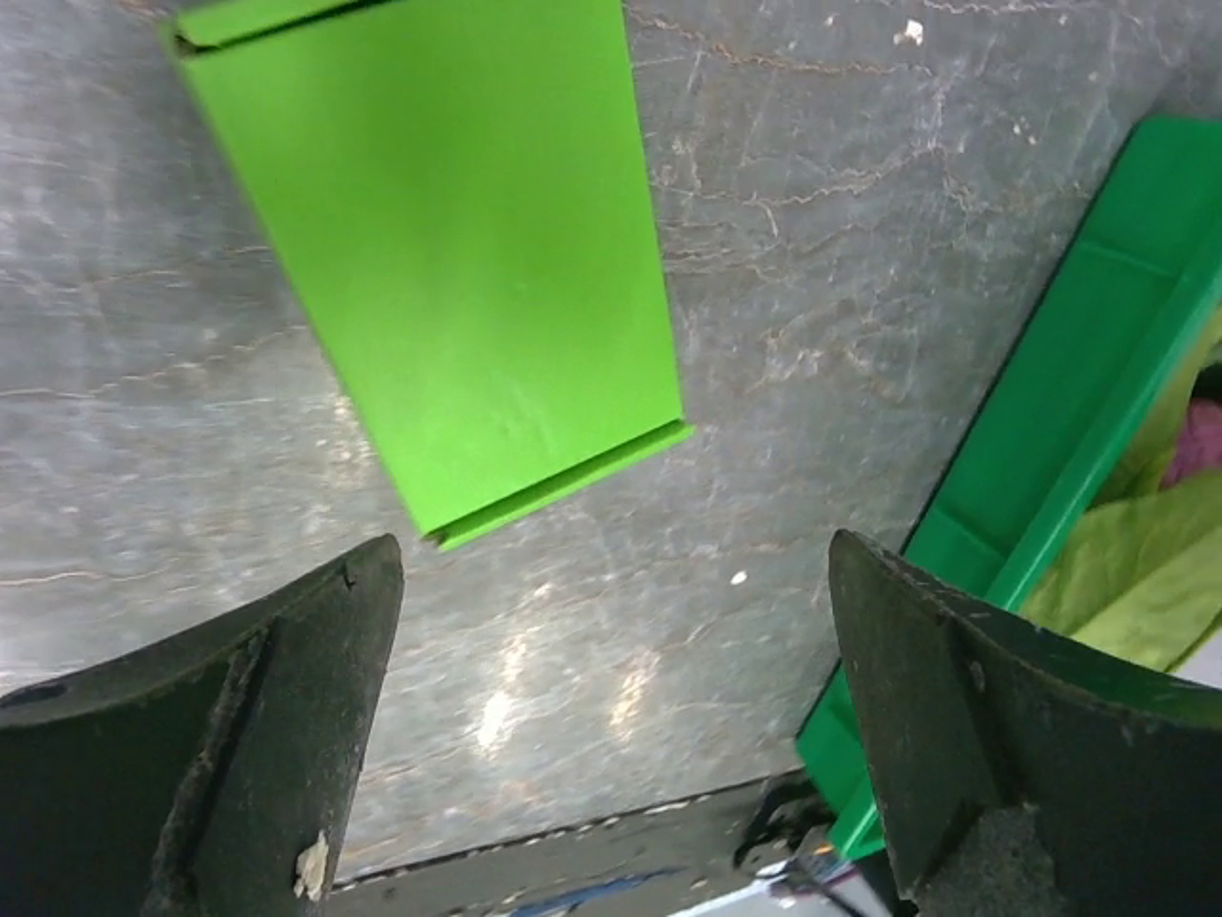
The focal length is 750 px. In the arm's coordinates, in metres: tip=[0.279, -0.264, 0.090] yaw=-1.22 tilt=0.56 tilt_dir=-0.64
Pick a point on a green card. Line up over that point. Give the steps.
Green card: pixel (440, 161)
Spot straight below the gripper: (509, 430)
Offset right in the picture: about -0.010 m
Offset up in the picture: about 0.066 m
Picture right, in the arm's axes = (cos(yaw), sin(yaw)) = (cos(-1.22), sin(-1.22)) = (0.344, -0.939)
Picture up, in the arm's axes = (-sin(yaw), cos(yaw)) = (0.939, 0.344)
Move = offset right * picture right + offset up * picture up = -0.010 * (0.344, -0.939) + 0.066 * (0.939, 0.344) = (0.059, 0.032) m
New position = tip + move = (0.279, -0.264) + (0.059, 0.032) = (0.338, -0.232) m
Length of the move = sqrt(0.059^2 + 0.032^2) = 0.067 m
Already lined up (within 0.02 m)? 0.067 >= 0.02, so no
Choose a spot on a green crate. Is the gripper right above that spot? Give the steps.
Green crate: pixel (1135, 291)
Spot straight below the gripper: (509, 430)
Offset right in the picture: about 0.235 m
Offset up in the picture: about 0.002 m
Picture right, in the arm's axes = (cos(yaw), sin(yaw)) = (cos(-1.22), sin(-1.22)) = (0.344, -0.939)
Picture up, in the arm's axes = (-sin(yaw), cos(yaw)) = (0.939, 0.344)
Move = offset right * picture right + offset up * picture up = 0.235 * (0.344, -0.939) + 0.002 * (0.939, 0.344) = (0.083, -0.220) m
New position = tip + move = (0.279, -0.264) + (0.083, -0.220) = (0.362, -0.484) m
Length of the move = sqrt(0.083^2 + (-0.220)^2) = 0.235 m
Lined up (within 0.02 m)? 0.235 >= 0.02, so no
